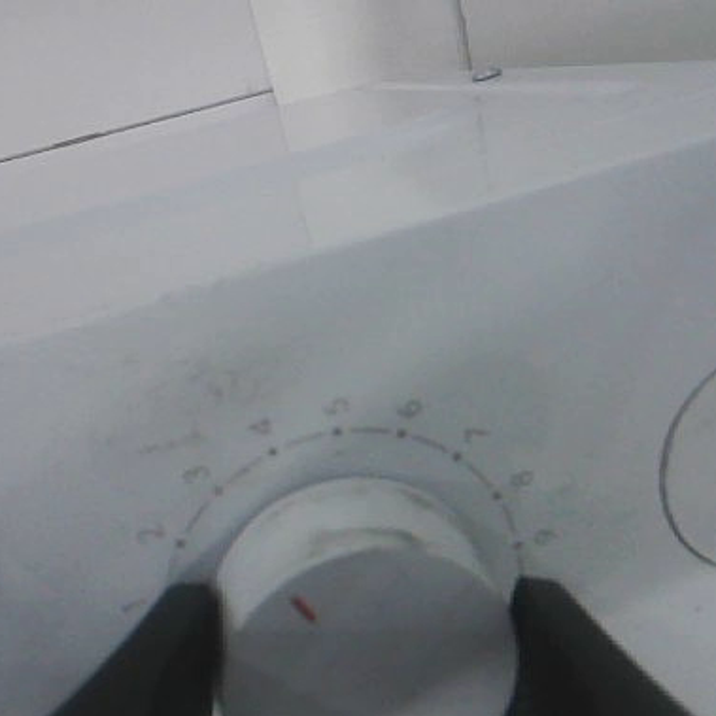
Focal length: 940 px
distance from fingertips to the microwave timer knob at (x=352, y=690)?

about 0.4 inches

